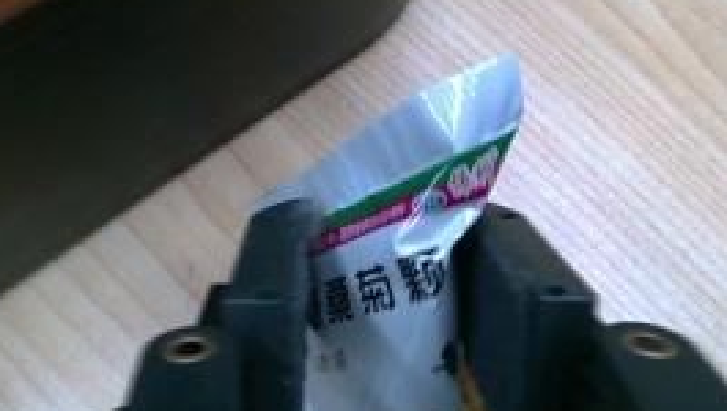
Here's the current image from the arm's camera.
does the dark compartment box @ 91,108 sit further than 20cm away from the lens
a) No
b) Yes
a) No
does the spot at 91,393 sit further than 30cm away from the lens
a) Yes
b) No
b) No
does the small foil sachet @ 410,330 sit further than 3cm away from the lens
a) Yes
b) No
a) Yes
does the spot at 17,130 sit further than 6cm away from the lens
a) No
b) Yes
b) Yes
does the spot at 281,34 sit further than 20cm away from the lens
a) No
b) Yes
a) No
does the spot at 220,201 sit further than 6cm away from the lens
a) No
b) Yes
b) Yes
